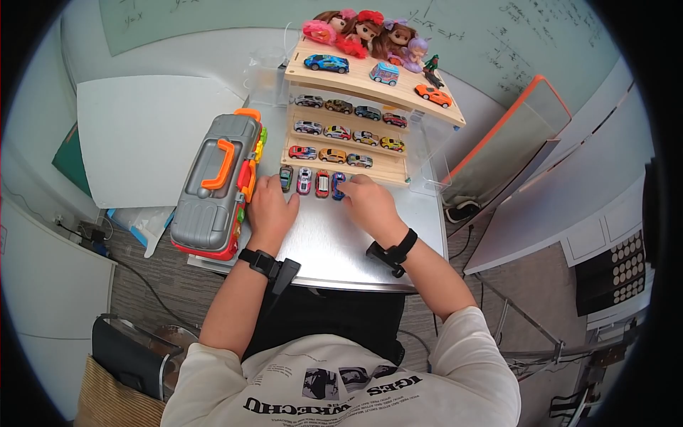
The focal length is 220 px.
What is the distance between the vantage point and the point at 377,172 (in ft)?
1.747

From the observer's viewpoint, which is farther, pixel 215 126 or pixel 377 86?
pixel 215 126

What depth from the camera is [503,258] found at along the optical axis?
1.026 m

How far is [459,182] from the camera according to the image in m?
1.164

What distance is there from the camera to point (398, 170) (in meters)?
0.549

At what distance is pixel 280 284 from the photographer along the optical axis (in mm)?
362

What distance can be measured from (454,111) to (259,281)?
0.469 meters

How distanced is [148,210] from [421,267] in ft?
4.798

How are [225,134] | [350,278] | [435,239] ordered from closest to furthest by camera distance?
1. [225,134]
2. [350,278]
3. [435,239]

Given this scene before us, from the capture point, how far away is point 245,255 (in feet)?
1.183

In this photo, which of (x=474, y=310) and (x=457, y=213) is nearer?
(x=474, y=310)

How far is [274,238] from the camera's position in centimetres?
37.1

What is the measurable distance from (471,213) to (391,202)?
1.475 meters

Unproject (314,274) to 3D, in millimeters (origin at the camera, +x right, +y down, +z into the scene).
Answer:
(-26, 119, 419)

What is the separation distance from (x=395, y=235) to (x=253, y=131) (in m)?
0.318

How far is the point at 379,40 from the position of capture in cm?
32.0

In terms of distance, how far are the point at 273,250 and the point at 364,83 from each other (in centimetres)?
31.6

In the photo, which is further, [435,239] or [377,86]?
[435,239]

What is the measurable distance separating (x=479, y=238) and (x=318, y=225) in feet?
5.370

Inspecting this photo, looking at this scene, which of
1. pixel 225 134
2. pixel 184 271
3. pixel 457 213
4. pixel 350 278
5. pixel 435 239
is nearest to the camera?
pixel 225 134

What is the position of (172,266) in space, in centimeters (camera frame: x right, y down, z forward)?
(-86.4, 29.2, 97.3)

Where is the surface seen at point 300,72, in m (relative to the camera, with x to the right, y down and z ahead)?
(-0.041, -0.213, 0.278)

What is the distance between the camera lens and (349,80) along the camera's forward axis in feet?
0.961
